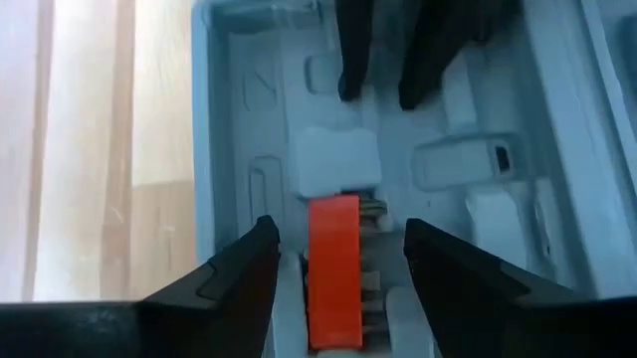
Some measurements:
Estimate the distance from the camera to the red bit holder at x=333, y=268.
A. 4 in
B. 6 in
A.
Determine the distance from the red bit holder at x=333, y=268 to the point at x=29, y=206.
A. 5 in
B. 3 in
A.
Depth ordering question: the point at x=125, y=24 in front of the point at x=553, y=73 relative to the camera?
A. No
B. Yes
A.
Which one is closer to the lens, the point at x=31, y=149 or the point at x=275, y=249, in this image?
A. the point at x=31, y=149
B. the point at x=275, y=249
B.
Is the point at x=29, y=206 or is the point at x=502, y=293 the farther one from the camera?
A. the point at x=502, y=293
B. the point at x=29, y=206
B.
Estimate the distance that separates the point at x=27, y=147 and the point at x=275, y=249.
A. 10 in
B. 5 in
B.
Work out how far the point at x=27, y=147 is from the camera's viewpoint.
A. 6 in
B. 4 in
A.
